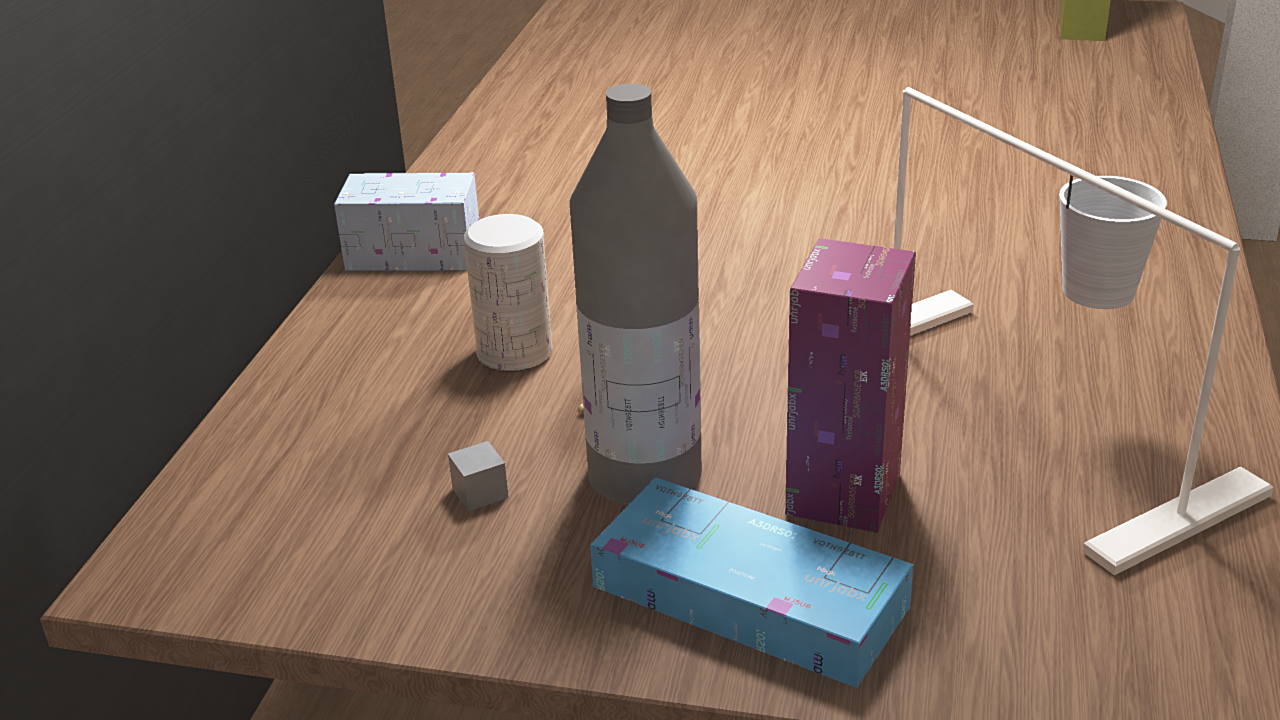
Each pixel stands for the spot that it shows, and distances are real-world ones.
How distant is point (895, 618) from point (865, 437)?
12.8 cm

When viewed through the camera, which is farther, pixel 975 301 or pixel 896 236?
pixel 975 301

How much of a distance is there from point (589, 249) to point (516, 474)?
0.225m

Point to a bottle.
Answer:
(637,306)

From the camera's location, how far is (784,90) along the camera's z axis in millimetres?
1773

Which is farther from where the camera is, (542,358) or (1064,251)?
(542,358)

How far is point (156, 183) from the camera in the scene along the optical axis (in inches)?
65.63

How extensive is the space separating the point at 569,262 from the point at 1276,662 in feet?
2.417

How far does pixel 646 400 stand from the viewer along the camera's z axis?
105.3 centimetres

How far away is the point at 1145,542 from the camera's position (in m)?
1.030

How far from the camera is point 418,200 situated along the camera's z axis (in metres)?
1.390

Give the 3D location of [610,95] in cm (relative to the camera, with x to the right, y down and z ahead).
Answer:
(-1.9, -17.4, 97.1)

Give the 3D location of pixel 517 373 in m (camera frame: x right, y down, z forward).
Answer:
(-0.105, 0.012, 1.265)

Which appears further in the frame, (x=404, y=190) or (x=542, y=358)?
(x=404, y=190)

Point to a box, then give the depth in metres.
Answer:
(406,221), 1.397 metres

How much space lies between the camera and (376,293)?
1.391 metres

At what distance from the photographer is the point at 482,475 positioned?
1.097m

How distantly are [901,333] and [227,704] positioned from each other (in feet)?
4.171

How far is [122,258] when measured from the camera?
161.3 cm
